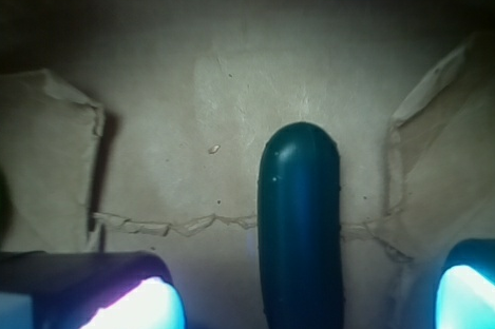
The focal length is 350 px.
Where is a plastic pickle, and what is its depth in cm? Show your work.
Location: (300, 244)
Endpoints: (258, 247), (340, 245)
Size in the image = sqrt((340 - 258)**2 + (247 - 245)**2) = 82 px
Physical size ~ 2.5 cm
Distance = focal length * physical size / size in the image = 350 * 2.5 / 82 = 10.7 cm
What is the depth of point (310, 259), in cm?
10.1
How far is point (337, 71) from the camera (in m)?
0.119
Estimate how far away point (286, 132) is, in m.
0.105
